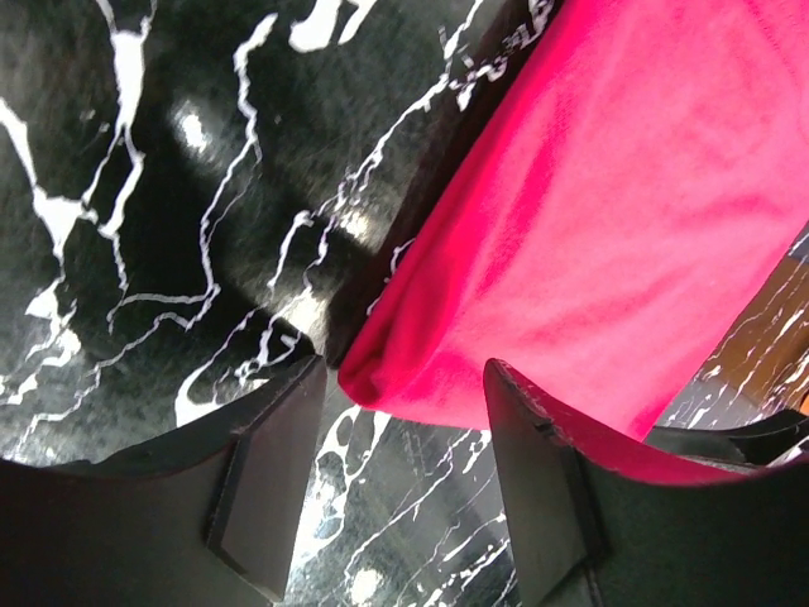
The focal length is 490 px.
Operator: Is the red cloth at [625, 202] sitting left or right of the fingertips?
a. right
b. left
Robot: a
